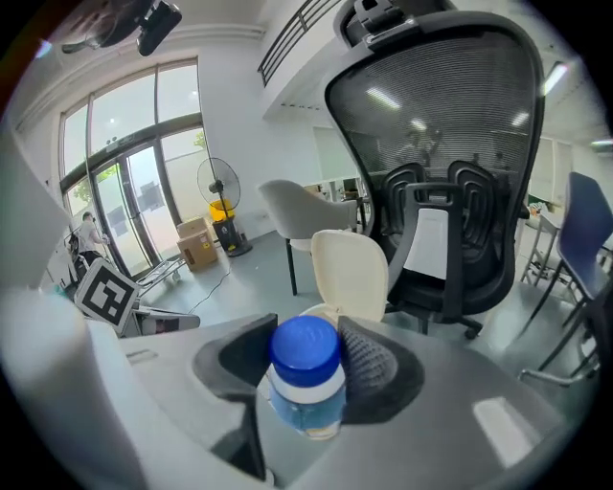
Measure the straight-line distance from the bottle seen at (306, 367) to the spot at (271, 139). Best guess: 351.2 centimeters.
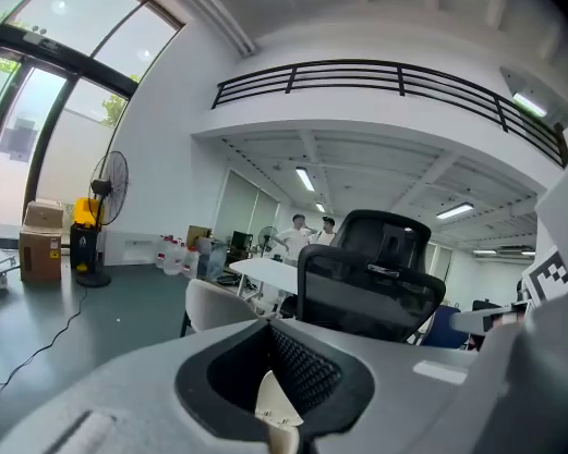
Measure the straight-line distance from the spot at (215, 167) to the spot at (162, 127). Best guess: 138.4 centimeters.
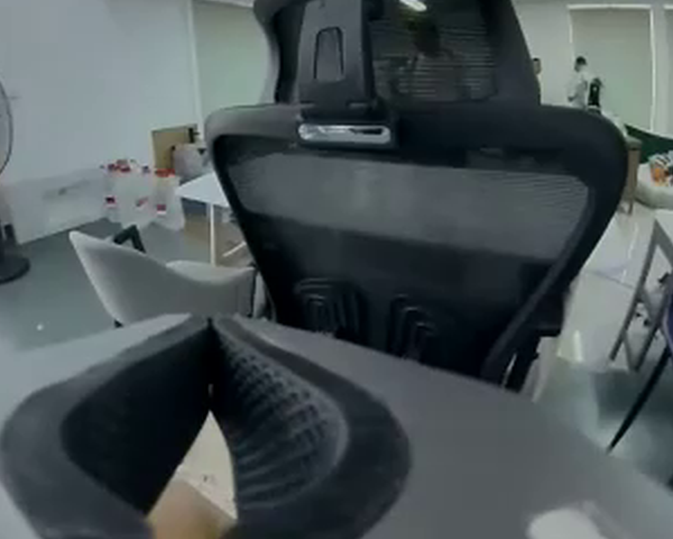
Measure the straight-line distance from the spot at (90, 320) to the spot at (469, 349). Best guess: 166.7 centimeters.
